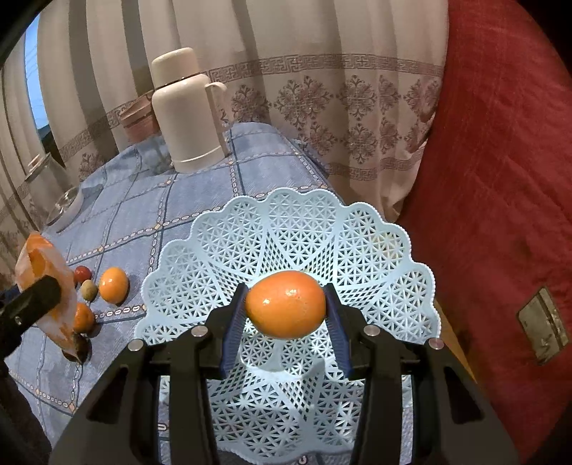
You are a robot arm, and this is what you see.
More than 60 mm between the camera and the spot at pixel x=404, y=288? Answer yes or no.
Yes
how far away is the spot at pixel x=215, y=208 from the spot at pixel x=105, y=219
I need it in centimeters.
25.0 cm
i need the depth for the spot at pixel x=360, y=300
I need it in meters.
0.172 m
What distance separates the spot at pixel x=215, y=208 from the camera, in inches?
11.5 in
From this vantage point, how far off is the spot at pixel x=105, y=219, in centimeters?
32.2 cm
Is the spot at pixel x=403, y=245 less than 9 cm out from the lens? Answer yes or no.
No
